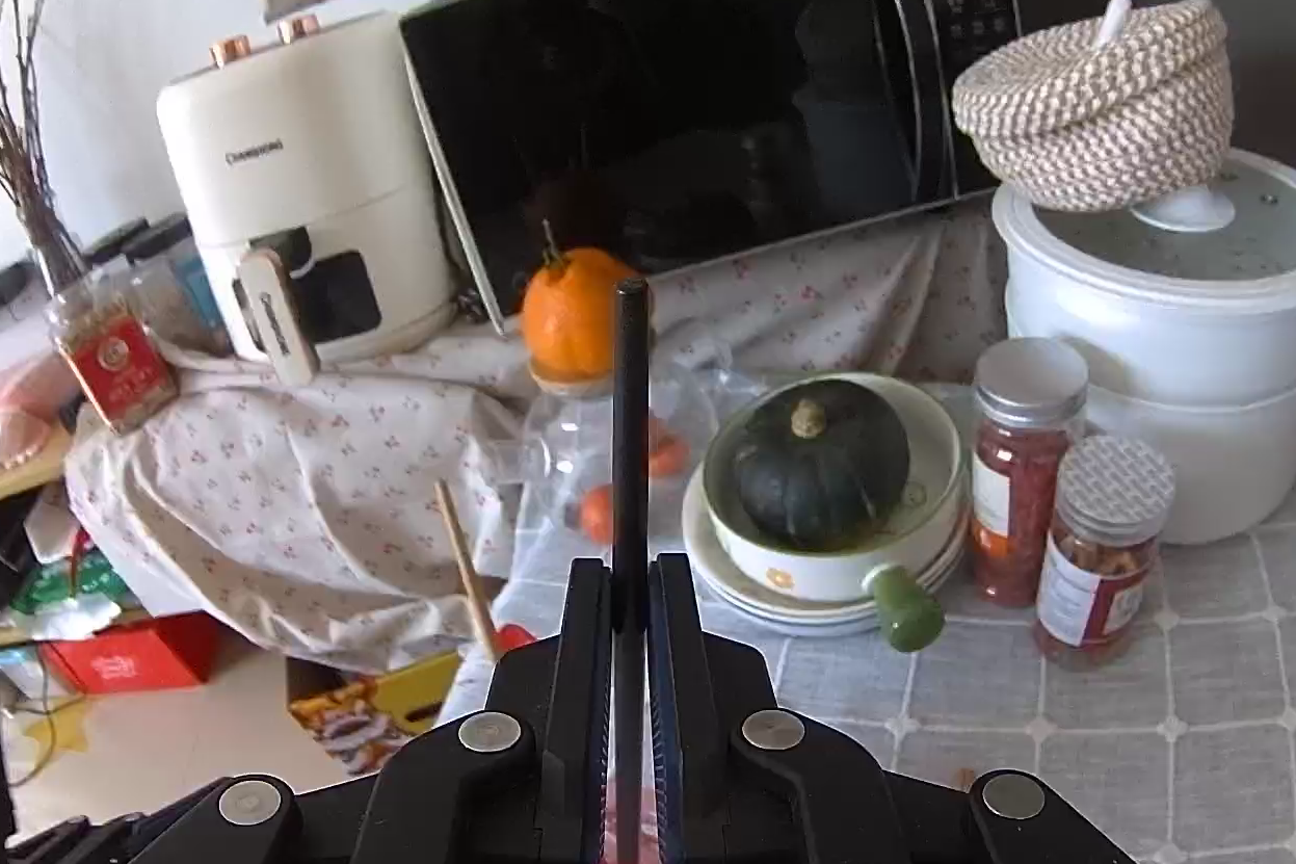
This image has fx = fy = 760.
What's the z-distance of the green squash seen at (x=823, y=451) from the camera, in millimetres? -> Roughly 383 mm from the viewpoint.
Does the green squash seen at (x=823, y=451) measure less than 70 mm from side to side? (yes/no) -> No.
